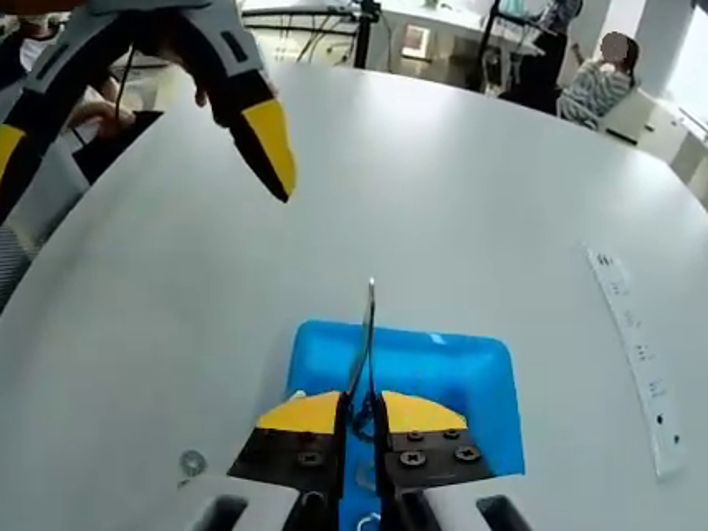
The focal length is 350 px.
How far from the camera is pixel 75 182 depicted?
0.951 ft

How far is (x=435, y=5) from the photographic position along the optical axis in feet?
7.413

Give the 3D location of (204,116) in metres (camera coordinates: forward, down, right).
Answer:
(0.432, -0.207, -0.215)

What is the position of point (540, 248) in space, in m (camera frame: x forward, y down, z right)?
(0.333, -0.015, 0.197)

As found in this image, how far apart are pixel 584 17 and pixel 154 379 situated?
4522 millimetres

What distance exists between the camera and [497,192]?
0.391 meters

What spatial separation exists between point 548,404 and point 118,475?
0.965 ft

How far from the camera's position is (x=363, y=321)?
0.252 meters

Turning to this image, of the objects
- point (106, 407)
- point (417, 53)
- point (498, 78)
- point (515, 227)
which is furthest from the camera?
point (417, 53)

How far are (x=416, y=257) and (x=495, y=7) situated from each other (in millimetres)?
1713

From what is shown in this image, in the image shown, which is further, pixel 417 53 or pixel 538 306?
pixel 417 53

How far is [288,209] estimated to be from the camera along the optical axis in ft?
1.060

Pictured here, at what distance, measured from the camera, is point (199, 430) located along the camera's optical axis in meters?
0.181

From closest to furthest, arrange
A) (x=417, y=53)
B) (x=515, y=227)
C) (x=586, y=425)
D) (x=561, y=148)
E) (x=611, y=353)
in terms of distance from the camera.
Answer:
(x=586, y=425), (x=611, y=353), (x=515, y=227), (x=561, y=148), (x=417, y=53)

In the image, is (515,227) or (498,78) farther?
(498,78)

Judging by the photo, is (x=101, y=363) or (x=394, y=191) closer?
(x=101, y=363)

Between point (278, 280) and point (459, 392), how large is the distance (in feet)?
0.510

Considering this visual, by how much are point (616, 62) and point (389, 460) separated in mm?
2198

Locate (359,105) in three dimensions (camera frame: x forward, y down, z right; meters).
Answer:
(0.510, -0.252, 0.008)

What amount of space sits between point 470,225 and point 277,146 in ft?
0.812

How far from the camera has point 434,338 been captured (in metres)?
0.189

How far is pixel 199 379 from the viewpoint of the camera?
203 mm

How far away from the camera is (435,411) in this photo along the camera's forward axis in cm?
9.6
